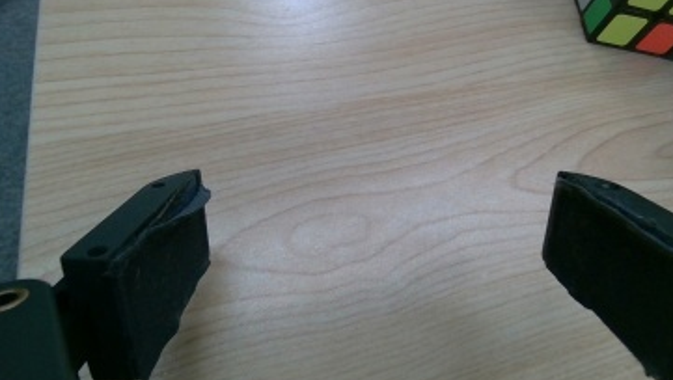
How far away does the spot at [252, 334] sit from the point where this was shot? 102 mm or so.
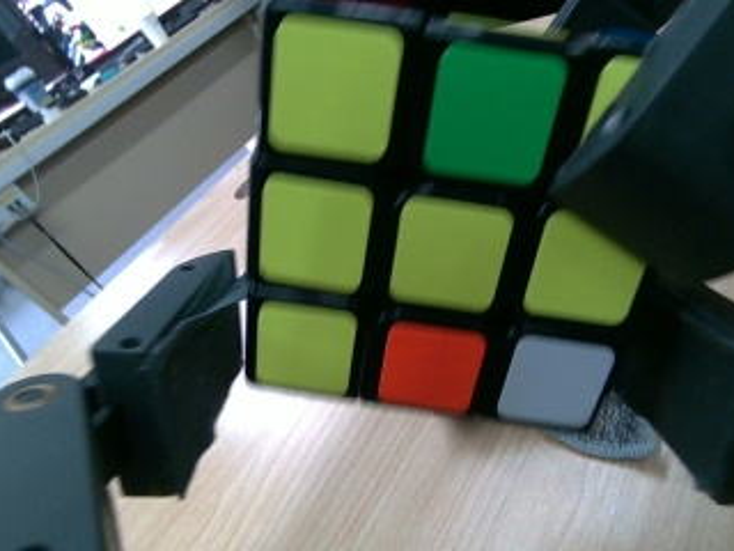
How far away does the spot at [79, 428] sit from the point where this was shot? 61 mm or so.
